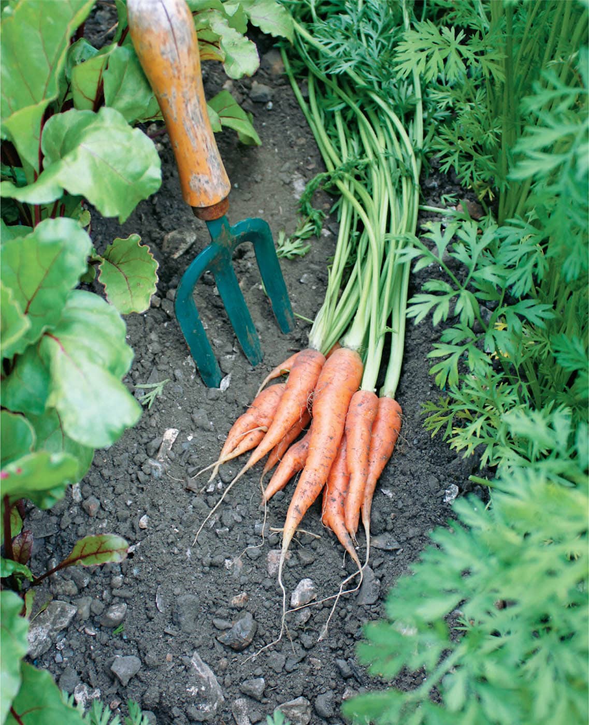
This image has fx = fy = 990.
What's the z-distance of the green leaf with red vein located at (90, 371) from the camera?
around 55.5 centimetres
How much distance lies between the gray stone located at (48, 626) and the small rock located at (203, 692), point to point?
around 11.2 centimetres
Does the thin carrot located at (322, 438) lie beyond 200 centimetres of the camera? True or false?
false
